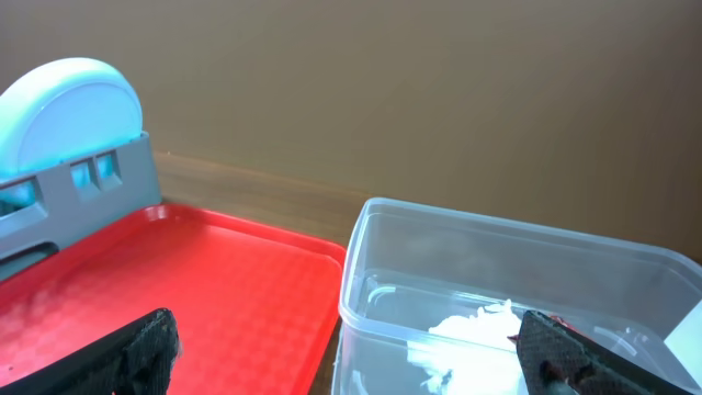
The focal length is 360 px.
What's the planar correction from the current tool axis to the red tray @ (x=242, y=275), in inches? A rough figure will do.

Move 5 in to the left and 7 in down.

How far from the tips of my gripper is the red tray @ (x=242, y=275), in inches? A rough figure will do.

13 in in a straight line.

